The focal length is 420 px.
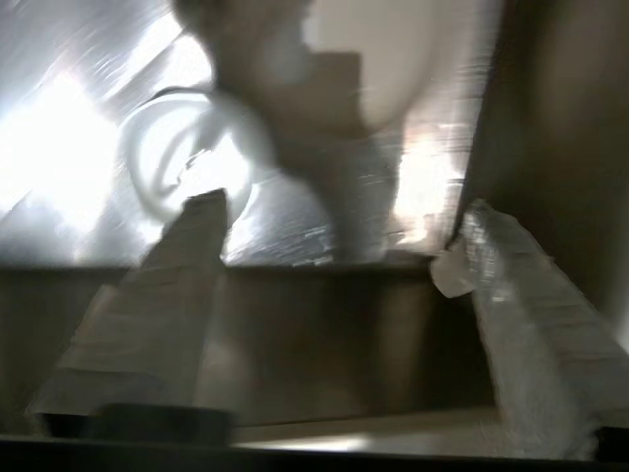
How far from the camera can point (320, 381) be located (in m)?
0.30

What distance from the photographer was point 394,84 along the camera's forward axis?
403 mm

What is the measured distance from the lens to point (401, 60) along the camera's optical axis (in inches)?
15.70

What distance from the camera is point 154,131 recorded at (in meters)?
0.37

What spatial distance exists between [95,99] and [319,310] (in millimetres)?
262

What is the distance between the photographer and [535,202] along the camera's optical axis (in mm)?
360

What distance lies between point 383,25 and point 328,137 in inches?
4.37

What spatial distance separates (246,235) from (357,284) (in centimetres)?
11.7

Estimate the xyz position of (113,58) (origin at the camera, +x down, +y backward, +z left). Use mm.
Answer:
(-148, -352, 168)

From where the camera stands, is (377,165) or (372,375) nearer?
(372,375)

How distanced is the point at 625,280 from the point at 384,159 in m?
0.22

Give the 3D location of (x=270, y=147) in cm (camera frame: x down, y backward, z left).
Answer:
(-8.2, -39.3, 4.1)

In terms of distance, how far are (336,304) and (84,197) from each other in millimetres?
245

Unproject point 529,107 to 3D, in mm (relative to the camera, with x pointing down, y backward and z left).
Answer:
(-110, -367, -183)

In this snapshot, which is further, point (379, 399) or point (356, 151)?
point (356, 151)

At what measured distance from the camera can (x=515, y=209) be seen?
1.245 ft

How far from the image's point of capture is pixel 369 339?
0.34 metres

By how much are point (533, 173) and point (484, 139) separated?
73 millimetres

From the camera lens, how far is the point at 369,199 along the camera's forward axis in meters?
0.43

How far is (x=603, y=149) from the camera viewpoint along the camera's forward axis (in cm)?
30.1
